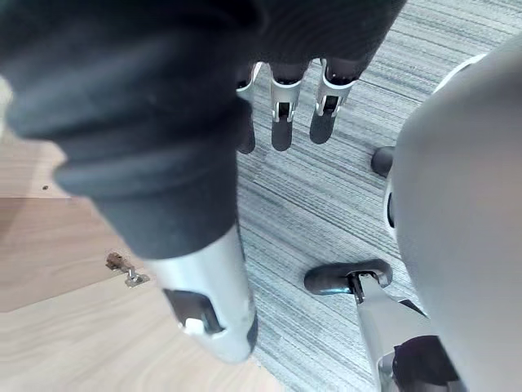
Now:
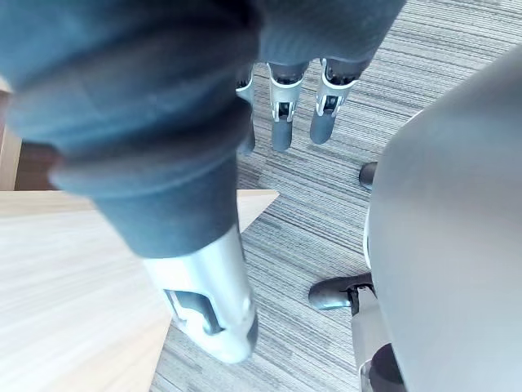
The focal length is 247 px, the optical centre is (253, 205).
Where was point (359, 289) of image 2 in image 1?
[360, 276]
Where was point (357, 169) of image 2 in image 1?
[369, 153]
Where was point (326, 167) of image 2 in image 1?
[337, 148]
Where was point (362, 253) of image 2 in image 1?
[364, 239]
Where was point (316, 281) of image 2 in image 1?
[314, 265]
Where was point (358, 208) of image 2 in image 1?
[366, 193]
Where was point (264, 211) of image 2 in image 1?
[268, 189]
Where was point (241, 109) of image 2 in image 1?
on the gripper
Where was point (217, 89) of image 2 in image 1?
on the gripper
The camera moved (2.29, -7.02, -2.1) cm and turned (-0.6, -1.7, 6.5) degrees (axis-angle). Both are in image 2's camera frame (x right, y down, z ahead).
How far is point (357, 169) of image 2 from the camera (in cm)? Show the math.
Same point in image 1: (369, 153)
Lens distortion: small
Corrected for the turn = (369, 153) rotated by (0.6, 1.7, -6.5) degrees = (371, 136)
Parallax in y = 136 - 169 = -33 px
Pixels from centre = 136 - 205 = -69 px
Depth = (focal length × move down - pixels from centre × move ahead) / parallax = (247 × (-7.02) - (-69) × (-2.1)) / (-33) = (-1733.94 - 144.9) / (-33) = -1878.84 / (-33) = 56.9 cm
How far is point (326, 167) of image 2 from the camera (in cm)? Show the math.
Same point in image 1: (337, 148)
Lens distortion: small
Corrected for the turn = (337, 148) rotated by (0.6, 1.7, -6.5) degrees = (338, 135)
Parallax in y = 135 - 167 = -32 px
Pixels from centre = 135 - 205 = -70 px
Depth = (focal length × move down - pixels from centre × move ahead) / parallax = (247 × (-7.02) - (-70) × (-2.1)) / (-32) = (-1733.94 - 147) / (-32) = -1880.94 / (-32) = 58.8 cm
